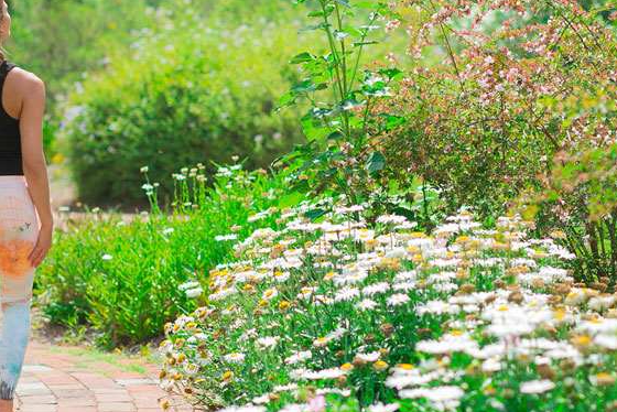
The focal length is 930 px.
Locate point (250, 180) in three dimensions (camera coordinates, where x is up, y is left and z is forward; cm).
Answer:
(19, 43, 701)

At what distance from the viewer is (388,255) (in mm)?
3720

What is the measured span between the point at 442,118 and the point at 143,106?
7.25 m

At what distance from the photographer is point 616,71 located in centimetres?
460

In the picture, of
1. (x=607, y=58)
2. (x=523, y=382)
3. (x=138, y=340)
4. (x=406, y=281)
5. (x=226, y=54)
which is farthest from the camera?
(x=226, y=54)

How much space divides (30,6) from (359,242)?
19788 mm

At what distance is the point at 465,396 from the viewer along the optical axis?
2.72 meters

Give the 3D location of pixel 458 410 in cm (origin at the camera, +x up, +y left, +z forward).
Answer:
(-61, -45, 277)

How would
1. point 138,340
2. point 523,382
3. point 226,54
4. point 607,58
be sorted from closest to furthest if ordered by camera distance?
1. point 523,382
2. point 607,58
3. point 138,340
4. point 226,54

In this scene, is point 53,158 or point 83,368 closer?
point 83,368

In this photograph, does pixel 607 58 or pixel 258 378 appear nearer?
pixel 258 378

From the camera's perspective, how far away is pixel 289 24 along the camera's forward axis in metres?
15.8

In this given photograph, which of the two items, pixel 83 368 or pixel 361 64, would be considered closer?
pixel 83 368

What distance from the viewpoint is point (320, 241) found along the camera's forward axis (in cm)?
428

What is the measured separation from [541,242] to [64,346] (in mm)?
3305

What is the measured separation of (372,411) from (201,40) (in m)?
11.0

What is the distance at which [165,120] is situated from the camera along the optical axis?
11.5 m

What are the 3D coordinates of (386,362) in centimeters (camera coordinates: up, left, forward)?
(-55, -27, 327)

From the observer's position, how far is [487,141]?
4905 mm

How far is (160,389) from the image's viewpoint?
4.77m

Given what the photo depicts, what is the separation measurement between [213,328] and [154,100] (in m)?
7.57

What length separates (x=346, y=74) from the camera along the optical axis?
5.41 meters

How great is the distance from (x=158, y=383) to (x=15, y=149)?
62.6 inches
